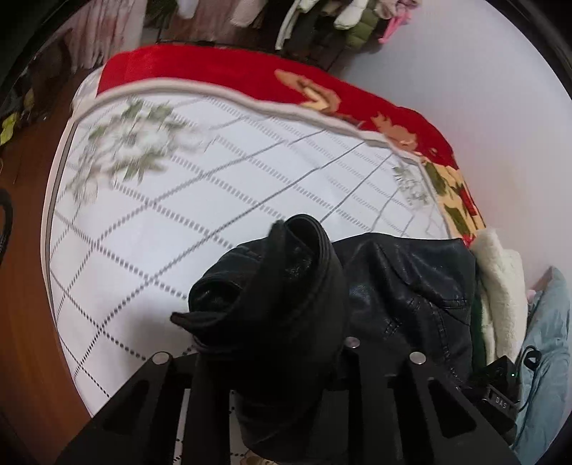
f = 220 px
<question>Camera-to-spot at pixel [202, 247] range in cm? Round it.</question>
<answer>~18 cm</answer>
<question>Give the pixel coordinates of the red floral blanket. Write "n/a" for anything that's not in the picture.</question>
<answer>[250, 77]</answer>
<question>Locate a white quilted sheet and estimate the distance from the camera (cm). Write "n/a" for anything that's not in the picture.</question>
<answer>[200, 200], 19 cm</answer>
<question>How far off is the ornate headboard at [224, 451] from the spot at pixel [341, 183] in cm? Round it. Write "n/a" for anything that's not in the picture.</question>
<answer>n/a</answer>
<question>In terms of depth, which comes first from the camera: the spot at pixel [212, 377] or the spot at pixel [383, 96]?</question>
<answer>the spot at pixel [212, 377]</answer>
